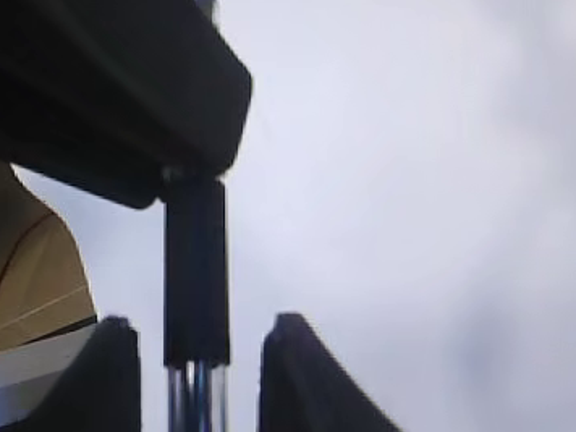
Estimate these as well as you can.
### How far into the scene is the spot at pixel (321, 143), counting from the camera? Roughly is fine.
343 millimeters.

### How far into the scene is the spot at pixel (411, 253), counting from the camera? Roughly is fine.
320 millimeters.

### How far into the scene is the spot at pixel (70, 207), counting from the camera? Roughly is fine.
383 millimeters.

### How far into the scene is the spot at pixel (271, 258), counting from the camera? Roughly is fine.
342 millimeters.

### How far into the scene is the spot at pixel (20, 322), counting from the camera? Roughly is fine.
1298 millimeters.

